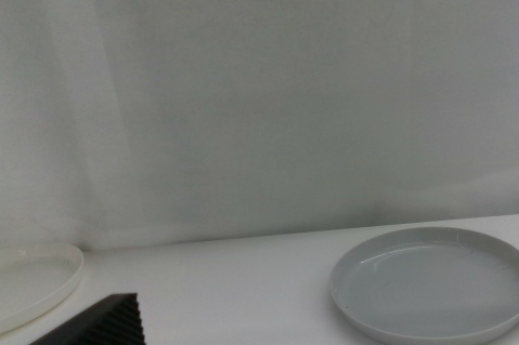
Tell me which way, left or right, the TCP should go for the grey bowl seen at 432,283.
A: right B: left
A: right
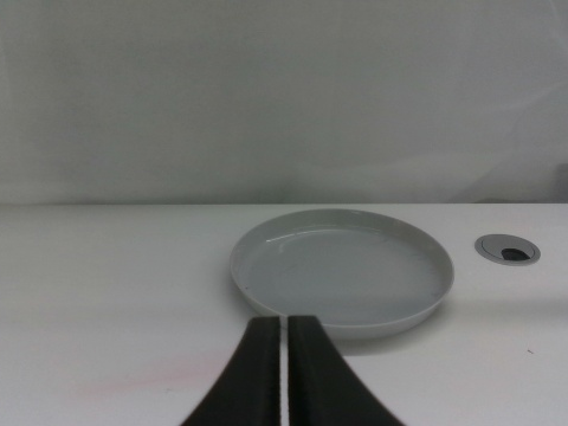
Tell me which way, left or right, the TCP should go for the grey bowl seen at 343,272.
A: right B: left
A: right
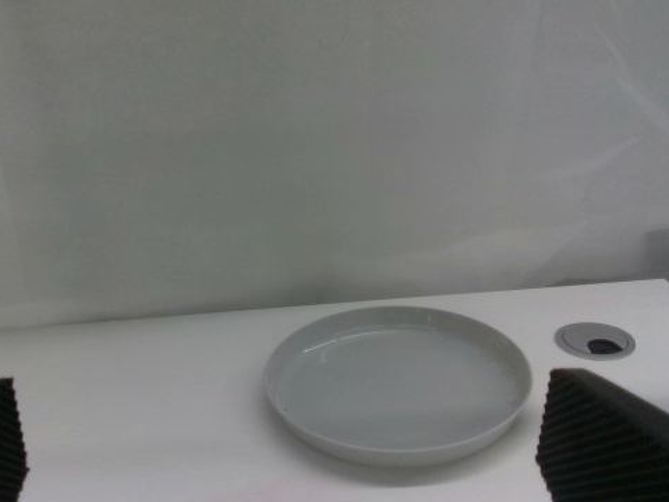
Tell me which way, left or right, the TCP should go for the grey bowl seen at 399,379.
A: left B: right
B: right
